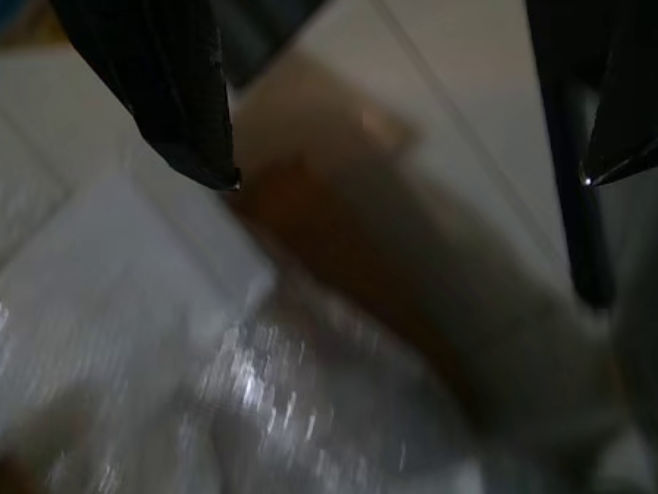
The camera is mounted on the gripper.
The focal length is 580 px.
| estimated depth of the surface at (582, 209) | 0.802 metres |
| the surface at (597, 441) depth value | 0.920 metres |
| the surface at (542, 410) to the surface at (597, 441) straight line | 0.105 metres |
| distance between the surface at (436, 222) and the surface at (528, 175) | 0.152 metres |
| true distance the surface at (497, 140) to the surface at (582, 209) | 0.154 metres |
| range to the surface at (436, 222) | 0.888 metres |
